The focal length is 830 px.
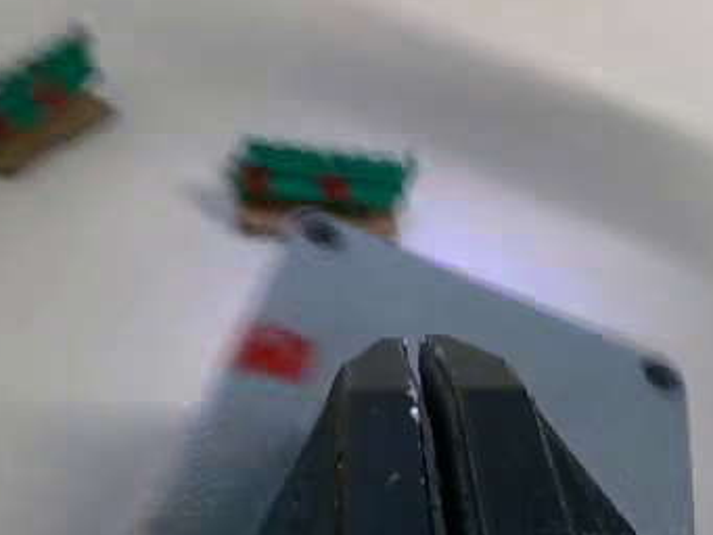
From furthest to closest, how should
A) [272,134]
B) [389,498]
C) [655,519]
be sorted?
1. [272,134]
2. [655,519]
3. [389,498]

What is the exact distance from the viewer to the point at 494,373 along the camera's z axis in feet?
0.264

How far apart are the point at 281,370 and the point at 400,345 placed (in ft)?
0.086

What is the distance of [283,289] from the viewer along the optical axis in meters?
0.126

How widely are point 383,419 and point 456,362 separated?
0.015m

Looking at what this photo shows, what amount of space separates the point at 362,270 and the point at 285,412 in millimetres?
33

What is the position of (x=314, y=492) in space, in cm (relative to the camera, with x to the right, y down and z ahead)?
(-0.4, 1.9, 6.8)

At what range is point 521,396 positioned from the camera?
0.247ft

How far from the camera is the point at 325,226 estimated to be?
0.139m

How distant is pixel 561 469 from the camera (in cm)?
6.9

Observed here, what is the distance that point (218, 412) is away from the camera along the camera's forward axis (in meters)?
0.106

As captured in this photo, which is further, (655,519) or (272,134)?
(272,134)

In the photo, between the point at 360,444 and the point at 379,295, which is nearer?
the point at 360,444

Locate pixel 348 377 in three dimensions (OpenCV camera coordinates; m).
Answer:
(-0.001, 0.011, 0.081)

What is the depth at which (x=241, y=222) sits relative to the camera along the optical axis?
0.724ft

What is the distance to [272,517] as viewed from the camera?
0.219ft

